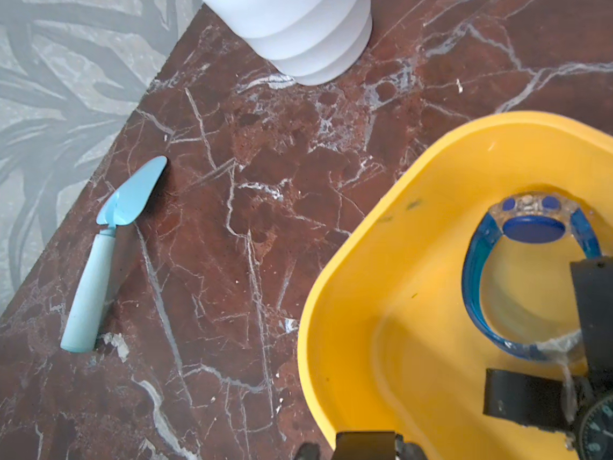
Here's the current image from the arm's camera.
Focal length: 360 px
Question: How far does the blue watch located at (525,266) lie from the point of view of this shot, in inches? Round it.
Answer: Approx. 7 inches

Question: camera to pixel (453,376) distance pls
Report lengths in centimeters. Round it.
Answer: Approx. 18 centimeters

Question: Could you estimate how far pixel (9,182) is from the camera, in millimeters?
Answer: Approx. 524 millimeters

